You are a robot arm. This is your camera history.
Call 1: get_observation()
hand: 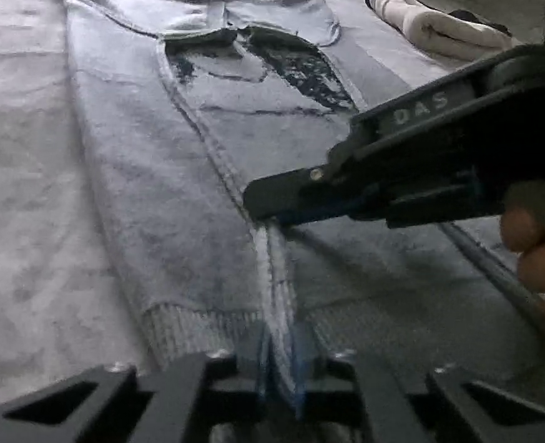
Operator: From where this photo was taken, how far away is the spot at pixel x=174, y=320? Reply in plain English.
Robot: 15.3 centimeters from the camera.
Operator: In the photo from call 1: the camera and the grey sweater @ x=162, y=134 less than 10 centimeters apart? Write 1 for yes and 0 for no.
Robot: 0
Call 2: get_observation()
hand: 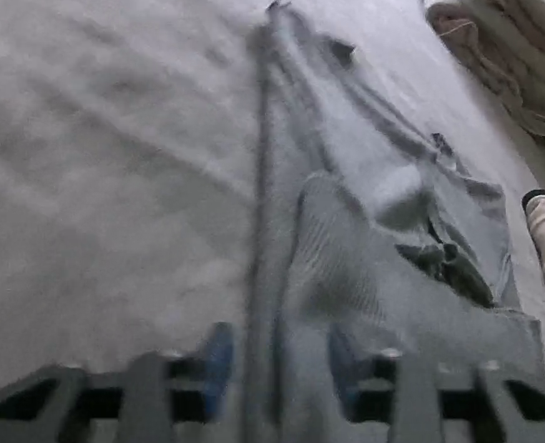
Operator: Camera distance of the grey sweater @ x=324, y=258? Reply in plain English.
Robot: About 21.0 centimeters.
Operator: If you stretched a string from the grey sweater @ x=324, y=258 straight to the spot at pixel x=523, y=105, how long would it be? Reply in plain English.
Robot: Looks like 103.8 centimeters.
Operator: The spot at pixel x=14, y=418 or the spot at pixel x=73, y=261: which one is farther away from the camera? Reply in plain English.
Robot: The spot at pixel x=73, y=261 is the farther one.
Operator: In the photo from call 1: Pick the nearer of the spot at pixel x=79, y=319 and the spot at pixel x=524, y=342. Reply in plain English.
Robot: The spot at pixel x=79, y=319 is closest.
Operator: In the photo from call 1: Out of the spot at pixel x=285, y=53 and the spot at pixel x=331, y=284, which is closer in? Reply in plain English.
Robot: The nearer one is the spot at pixel x=331, y=284.
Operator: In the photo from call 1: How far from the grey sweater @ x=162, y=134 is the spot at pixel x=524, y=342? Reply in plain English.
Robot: The distance is about 21.0 centimeters.
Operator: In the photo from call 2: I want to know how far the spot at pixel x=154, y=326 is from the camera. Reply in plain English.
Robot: I'd say 15.5 centimeters.
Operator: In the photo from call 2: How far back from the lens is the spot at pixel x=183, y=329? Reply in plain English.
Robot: Depth: 16.2 centimeters.
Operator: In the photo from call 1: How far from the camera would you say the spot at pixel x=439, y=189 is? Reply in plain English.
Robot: The camera is 17.3 centimeters from the spot at pixel x=439, y=189.
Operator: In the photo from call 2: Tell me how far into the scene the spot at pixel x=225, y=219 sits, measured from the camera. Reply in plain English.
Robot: 20.6 centimeters.
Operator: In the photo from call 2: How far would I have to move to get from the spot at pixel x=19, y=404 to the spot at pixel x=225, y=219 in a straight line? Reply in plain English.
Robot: About 13.9 centimeters apart.
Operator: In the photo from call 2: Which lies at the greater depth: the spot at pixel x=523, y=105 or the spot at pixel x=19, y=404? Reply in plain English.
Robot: The farther one is the spot at pixel x=523, y=105.
